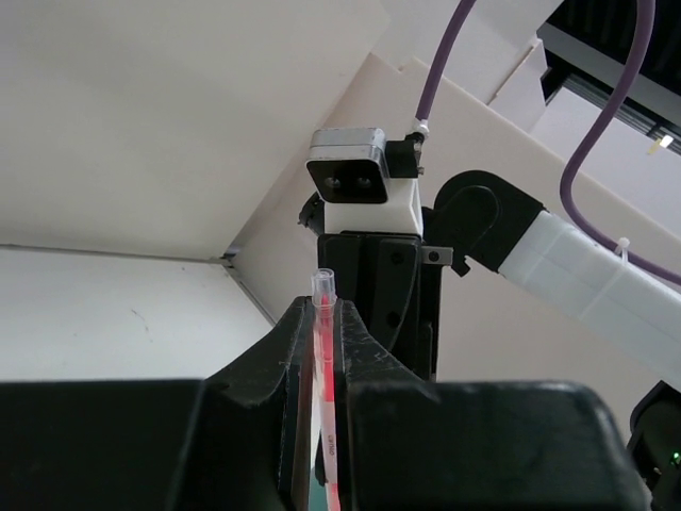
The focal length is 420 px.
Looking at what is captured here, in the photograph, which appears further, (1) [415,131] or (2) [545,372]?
(2) [545,372]

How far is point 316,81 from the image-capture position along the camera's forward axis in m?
0.707

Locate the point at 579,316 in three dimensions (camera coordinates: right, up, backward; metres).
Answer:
(0.162, -0.038, -0.284)

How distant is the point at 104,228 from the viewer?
0.614m

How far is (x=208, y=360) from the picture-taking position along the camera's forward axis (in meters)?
0.594

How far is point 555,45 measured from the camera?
339.2 centimetres

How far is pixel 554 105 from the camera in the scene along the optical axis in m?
1.822

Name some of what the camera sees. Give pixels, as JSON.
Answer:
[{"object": "pen", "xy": [325, 367]}]

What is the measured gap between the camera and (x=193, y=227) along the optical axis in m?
0.746

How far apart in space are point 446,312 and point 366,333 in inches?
25.93

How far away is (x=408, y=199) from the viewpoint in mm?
233

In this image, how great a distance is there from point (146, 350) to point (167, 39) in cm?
38.1

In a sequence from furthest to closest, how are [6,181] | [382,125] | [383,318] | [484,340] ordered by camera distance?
[382,125] → [484,340] → [6,181] → [383,318]

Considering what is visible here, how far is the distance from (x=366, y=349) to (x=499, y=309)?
657 mm

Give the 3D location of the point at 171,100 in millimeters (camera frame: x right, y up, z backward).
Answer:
(-228, 213, -548)

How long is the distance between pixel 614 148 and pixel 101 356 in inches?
76.81

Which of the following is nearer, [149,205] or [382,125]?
[149,205]

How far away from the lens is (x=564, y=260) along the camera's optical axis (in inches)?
10.95
